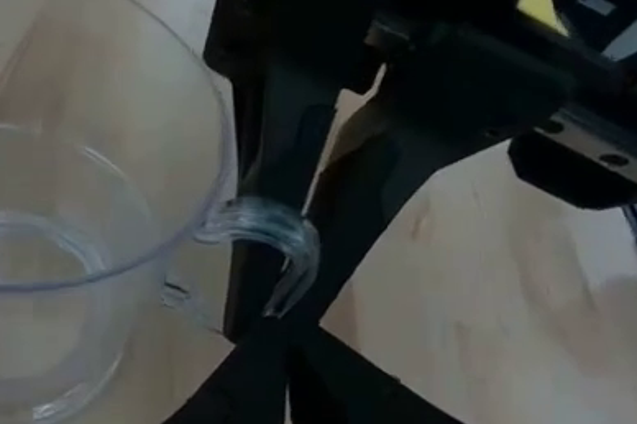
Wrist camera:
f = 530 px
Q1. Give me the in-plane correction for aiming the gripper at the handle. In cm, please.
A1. 0.9 cm left, 2.8 cm up

